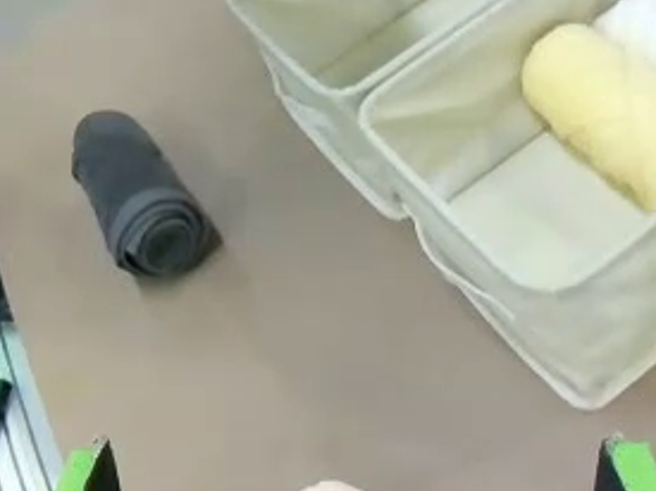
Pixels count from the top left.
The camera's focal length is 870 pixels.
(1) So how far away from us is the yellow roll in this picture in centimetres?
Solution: Approximately 57.0 cm
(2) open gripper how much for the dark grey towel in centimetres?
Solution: Approximately 7.7 cm
